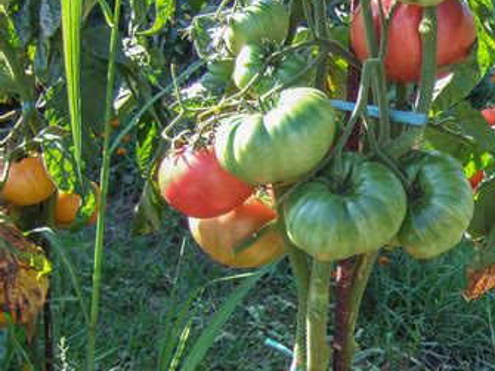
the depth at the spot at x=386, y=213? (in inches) That's 39.5 inches.
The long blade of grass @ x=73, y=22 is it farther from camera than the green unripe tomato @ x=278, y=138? yes
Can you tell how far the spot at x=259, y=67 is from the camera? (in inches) It's 41.5 inches away.
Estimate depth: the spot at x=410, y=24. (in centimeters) Maybe 106.0 centimeters.
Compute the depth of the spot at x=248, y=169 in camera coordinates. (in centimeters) Maybe 99.1 centimeters.
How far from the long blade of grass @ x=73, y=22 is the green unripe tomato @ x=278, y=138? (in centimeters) 30.0 centimeters
